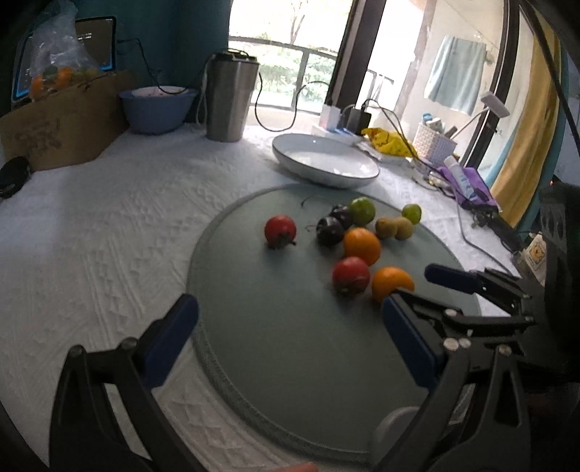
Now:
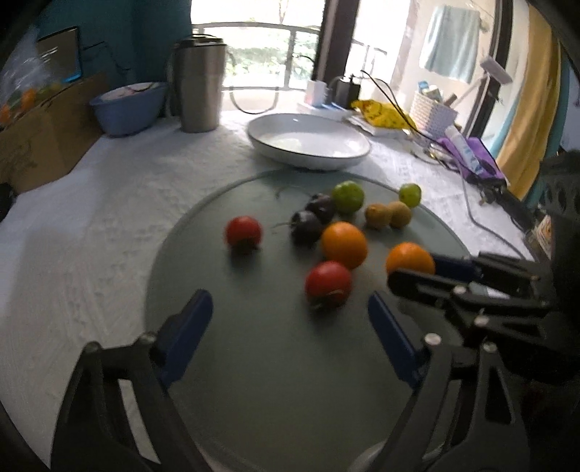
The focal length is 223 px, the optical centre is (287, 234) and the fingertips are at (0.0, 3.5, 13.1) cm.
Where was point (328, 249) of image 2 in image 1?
[349, 248]
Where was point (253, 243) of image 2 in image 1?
[290, 237]
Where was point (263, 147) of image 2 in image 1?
[289, 162]
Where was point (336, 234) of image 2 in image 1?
[356, 237]
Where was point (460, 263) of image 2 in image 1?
[463, 274]
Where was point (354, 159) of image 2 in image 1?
[365, 180]
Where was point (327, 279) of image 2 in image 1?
[352, 269]
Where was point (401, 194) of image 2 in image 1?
[404, 213]
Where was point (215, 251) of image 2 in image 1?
[253, 243]
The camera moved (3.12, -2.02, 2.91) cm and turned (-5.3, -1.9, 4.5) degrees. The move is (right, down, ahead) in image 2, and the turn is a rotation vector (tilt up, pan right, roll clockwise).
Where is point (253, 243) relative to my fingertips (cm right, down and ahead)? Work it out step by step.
Match in image 1: (290, 237)
Lens distortion: small
With the camera's turn undone = (290, 237) rotated by (5.3, 1.9, -4.5) degrees = (297, 216)
Disparity in x = 297 - 253 = 44 px
Pixels from centre = 297 - 287 = 10 px
Depth = (focal length * move right - pixels from centre * move ahead) / disparity = (223 * 3.12 - 10 * 2.91) / 44 = (695.76 - 29.1) / 44 = 666.66 / 44 = 15.2 cm
Right of the camera = (x - centre x) * depth / focal length = (253 - 287) * 15.2 / 223 = -2.3 cm
Down from the camera = (y - centre y) * depth / focal length = (243 - 234) * 15.2 / 223 = 0.6 cm
From the fingertips = (right, down, depth) - fingertips = (-2.3, 0.6, 15.2) - (0.0, 3.5, 13.1) = (-2.3, -2.9, 2.1) cm
Would the fingertips close on that exact spot? no
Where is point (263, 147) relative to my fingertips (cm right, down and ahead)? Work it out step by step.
Match in image 1: (289, 162)
Lens distortion: small
With the camera's turn undone = (289, 162) rotated by (5.3, 1.9, -4.5) degrees = (290, 138)
Disparity in x = 290 - 263 = 27 px
Pixels from centre = 290 - 287 = 3 px
Depth = (focal length * move right - pixels from centre * move ahead) / disparity = (223 * 3.12 - 3 * 2.91) / 27 = (695.76 - 8.73) / 27 = 687.03 / 27 = 25.4 cm
Right of the camera ≈ -2.9 cm
Down from the camera ≈ -10.5 cm
From the fingertips = (right, down, depth) - fingertips = (-2.9, -10.5, 25.4) - (0.0, 3.5, 13.1) = (-2.9, -14.0, 12.3) cm
Would the fingertips close on that exact spot? no
